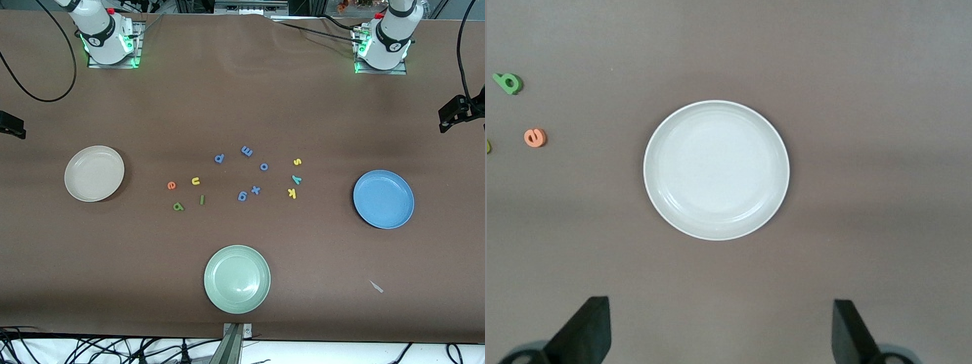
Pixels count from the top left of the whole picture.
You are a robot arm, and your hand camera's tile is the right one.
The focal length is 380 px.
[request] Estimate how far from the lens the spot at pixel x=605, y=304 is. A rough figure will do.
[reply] 151 mm.
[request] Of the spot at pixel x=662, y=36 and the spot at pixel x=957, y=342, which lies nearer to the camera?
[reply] The spot at pixel x=662, y=36.
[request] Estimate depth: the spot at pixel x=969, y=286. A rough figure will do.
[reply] 576 mm.
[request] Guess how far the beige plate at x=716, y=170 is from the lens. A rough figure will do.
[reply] 537 mm.
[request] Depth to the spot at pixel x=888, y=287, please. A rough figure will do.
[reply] 581 mm.
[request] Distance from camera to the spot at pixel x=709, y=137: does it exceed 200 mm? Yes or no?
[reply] Yes.
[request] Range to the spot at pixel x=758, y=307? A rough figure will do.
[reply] 602 mm.
